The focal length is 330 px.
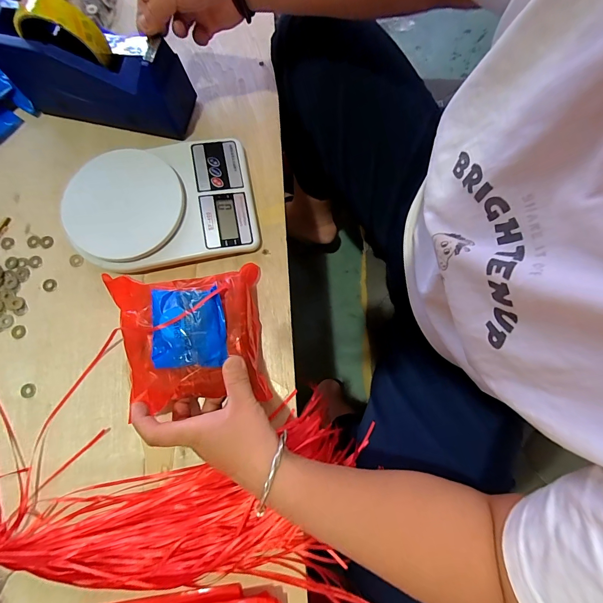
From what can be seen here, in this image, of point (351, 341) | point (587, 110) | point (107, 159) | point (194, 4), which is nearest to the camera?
point (587, 110)

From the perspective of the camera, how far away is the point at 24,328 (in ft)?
1.257

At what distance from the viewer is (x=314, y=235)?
0.745 m

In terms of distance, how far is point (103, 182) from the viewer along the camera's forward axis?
38.0cm

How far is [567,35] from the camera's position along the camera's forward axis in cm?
18.0

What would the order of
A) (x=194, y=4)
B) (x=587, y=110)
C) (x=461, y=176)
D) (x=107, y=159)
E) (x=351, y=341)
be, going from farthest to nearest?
(x=351, y=341), (x=107, y=159), (x=194, y=4), (x=461, y=176), (x=587, y=110)

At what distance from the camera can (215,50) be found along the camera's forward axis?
459 millimetres

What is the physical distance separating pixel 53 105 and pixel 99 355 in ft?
1.072

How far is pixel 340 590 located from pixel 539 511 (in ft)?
0.698

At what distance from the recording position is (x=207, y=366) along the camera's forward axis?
318 mm

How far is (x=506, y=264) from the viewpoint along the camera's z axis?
8.86 inches

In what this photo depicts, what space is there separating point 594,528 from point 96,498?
422 millimetres

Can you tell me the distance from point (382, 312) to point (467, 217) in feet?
1.180

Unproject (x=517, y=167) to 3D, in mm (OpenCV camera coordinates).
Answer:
(142, -88, 216)

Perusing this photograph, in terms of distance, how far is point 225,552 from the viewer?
0.323 m

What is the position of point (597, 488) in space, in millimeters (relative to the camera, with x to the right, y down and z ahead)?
(176, 111, 196)

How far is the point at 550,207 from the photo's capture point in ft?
0.690

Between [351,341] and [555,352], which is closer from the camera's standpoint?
[555,352]

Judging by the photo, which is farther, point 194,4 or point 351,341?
point 351,341

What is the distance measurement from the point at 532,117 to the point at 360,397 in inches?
25.34

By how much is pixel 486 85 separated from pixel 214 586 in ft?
1.624

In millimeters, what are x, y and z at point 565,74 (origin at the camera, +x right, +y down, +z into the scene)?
(145, -124, 181)

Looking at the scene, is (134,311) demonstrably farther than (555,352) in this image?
Yes
